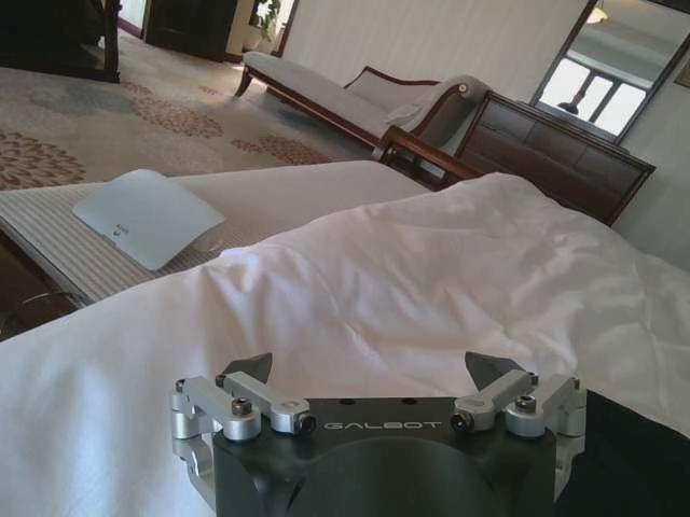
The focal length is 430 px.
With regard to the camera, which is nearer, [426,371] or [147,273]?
[426,371]

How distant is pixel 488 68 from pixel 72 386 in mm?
3505

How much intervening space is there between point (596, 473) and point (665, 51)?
328.4cm

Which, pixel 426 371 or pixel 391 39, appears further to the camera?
pixel 391 39

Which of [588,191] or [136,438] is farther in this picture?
[588,191]

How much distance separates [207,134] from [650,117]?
282.0 centimetres

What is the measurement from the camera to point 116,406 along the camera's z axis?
0.221 m

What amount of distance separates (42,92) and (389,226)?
2242 mm

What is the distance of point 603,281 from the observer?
0.843 m

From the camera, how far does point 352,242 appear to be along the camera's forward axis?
470mm

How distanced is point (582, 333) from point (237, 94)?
11.226 ft

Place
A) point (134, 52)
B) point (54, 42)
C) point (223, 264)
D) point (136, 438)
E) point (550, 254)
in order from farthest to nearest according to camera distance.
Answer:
point (134, 52), point (54, 42), point (550, 254), point (223, 264), point (136, 438)

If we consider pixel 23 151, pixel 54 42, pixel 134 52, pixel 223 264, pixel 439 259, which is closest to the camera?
pixel 223 264

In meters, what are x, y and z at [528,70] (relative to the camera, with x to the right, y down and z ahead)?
(1.305, -1.379, 3.026)

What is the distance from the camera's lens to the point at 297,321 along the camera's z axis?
359mm

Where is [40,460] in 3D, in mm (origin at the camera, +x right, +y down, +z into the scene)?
(-140, 90, 194)

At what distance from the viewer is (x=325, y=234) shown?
46.1 centimetres

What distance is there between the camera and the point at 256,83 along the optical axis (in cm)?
399.1

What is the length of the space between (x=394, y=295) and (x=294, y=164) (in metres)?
2.285

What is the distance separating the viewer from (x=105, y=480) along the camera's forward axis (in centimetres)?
19.8

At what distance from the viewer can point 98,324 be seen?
0.256 m

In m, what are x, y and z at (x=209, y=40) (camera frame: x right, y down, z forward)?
(-1.315, -2.151, 4.084)

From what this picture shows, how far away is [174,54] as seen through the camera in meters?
3.757
